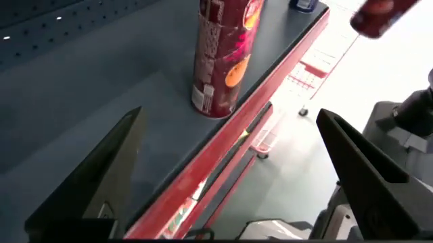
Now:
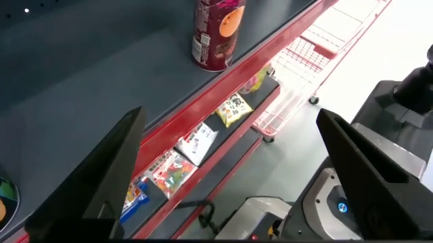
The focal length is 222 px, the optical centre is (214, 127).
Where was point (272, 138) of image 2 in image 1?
[266, 154]
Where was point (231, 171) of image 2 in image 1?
[229, 193]
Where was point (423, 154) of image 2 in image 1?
[430, 181]
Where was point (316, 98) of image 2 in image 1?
[306, 110]
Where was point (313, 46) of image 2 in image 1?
[304, 66]
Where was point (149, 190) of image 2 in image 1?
hidden
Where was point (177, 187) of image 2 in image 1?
[177, 225]
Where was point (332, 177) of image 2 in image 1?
[347, 216]
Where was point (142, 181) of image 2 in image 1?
hidden
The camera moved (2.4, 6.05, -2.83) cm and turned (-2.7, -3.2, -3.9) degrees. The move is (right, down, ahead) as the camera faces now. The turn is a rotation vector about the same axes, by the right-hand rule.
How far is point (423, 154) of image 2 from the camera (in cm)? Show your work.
Same point in image 1: (430, 181)
Lens distortion: small
Without the rotation = (430, 181) rotated by (2.7, 3.2, 3.9) degrees = (448, 188)
Disparity in y = 188 - 154 = 34 px
Pixels from centre = 188 - 127 = 61 px
Depth = (focal length * move down - pixels from centre * move ahead) / disparity = (222 * 6.05 - 61 * (-2.83)) / 34 = (1343.1 - (-172.63)) / 34 = 1515.73 / 34 = 44.6 cm
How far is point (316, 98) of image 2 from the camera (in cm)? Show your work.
Same point in image 1: (306, 110)
Lens distortion: small
Without the rotation = (306, 110) rotated by (2.7, 3.2, 3.9) degrees = (323, 106)
Disparity in y = 106 - 98 = 8 px, too small to triangulate
Estimated depth ~ 159.9 cm
